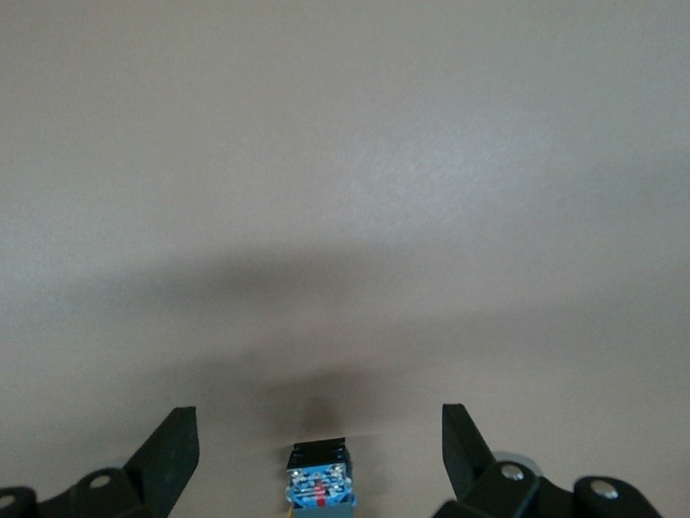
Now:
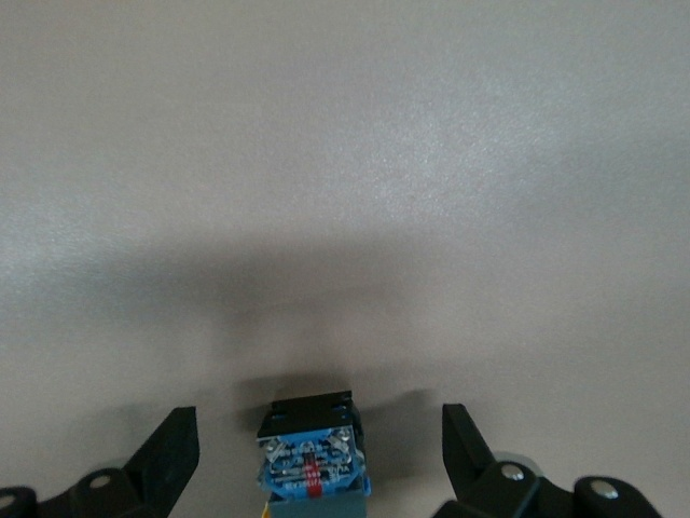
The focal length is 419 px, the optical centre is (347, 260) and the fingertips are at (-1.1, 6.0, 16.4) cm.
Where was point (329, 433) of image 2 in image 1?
[330, 467]
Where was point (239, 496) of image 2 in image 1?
[275, 505]
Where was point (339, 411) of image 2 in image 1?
[336, 453]
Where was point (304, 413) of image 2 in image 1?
[315, 453]
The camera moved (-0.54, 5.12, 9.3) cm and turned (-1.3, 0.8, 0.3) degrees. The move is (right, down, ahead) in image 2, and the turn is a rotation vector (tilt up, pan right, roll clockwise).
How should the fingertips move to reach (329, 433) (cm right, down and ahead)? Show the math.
Same point in image 1: (330, 467)
Lens distortion: small, but the shift is too small to rely on once the turn is undone
Estimated depth ≈ 13.9 cm
Right of the camera = (x − centre x) × depth / focal length = (329 − 347) × 13.9 / 419 = -0.6 cm
Down from the camera = (y − centre y) × depth / focal length = (433 − 260) × 13.9 / 419 = 5.7 cm
From the fingertips = (right, down, depth) − fingertips = (-0.6, 5.7, 13.9) − (-1.1, 6.0, 16.4) = (0.5, -0.3, -2.5) cm
If I closed now, would that point be between the fingertips? yes
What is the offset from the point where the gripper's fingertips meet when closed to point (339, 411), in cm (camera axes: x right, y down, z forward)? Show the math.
Same point in image 1: (336, 453)
Lens distortion: small
With the camera's turn undone = (336, 453) rotated by (1.3, -0.8, -0.3) degrees = (331, 442)
Shift in y = 442 − 411 = 31 px
Pixels from centre = 442 − 260 = 182 px
Depth = (focal length × move down − pixels from centre × move ahead) / shift = (419 × 5.12 − 182 × 9.3) / 31 = (2145.28 − 1692.6) / 31 = 452.68 / 31 = 14.6 cm
Right of the camera = (x − centre x) × depth / focal length = (339 − 347) × 14.6 / 419 = -0.3 cm
Down from the camera = (y − centre y) × depth / focal length = (411 − 260) × 14.6 / 419 = 5.3 cm
From the fingertips = (right, down, depth) − fingertips = (-0.3, 5.3, 14.6) − (-1.1, 6.0, 16.4) = (0.8, -0.7, -1.8) cm
If I closed now, would that point be between the fingertips? yes
